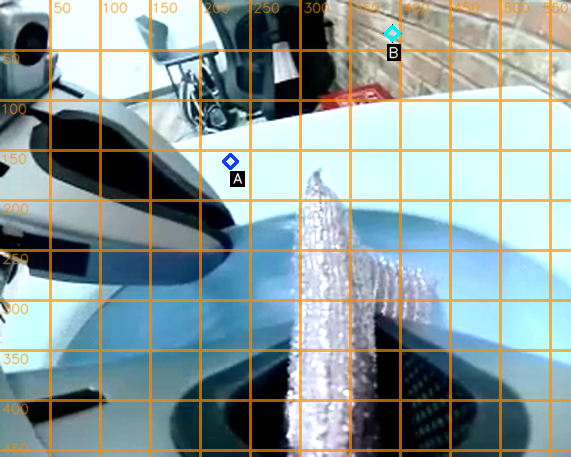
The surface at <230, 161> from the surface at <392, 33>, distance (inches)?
About 26.1 inches.
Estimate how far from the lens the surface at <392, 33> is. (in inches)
About 22.9 inches.
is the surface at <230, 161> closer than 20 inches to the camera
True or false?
True.
